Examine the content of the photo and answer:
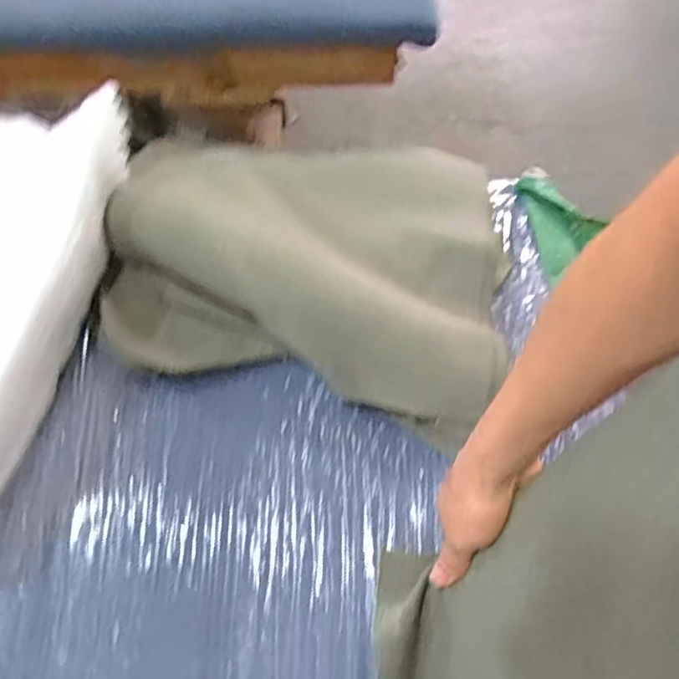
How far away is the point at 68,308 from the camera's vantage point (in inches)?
26.25

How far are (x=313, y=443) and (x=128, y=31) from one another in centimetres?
70.1

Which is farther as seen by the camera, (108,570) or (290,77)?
(290,77)

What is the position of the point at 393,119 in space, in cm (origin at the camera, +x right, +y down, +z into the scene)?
(16.3, -66.7, 191.9)

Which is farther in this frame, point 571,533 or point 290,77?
point 290,77

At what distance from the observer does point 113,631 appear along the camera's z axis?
0.544 meters

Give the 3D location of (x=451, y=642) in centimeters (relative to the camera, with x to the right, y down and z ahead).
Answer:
(9.0, 24.3, 50.9)

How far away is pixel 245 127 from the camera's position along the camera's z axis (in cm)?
108.5

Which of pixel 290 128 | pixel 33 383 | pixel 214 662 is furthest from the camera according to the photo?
pixel 290 128

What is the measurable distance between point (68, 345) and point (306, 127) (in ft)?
4.972

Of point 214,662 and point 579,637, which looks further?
point 214,662

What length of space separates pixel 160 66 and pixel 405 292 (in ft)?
1.932

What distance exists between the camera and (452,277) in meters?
0.740

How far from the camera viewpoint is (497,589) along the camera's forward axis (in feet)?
1.583

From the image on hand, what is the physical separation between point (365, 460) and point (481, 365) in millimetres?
151

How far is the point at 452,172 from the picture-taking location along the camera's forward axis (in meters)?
0.868

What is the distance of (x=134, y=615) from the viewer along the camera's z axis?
1.804 ft

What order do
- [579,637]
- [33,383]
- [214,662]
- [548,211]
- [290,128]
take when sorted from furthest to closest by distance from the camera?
[290,128] > [548,211] > [33,383] > [214,662] > [579,637]

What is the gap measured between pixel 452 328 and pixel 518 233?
246 millimetres

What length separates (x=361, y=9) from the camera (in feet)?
3.603

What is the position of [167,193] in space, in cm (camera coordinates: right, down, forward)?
(-20.6, -17.5, 75.9)

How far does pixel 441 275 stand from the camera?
73.7 centimetres

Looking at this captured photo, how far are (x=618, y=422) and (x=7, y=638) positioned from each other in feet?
1.707
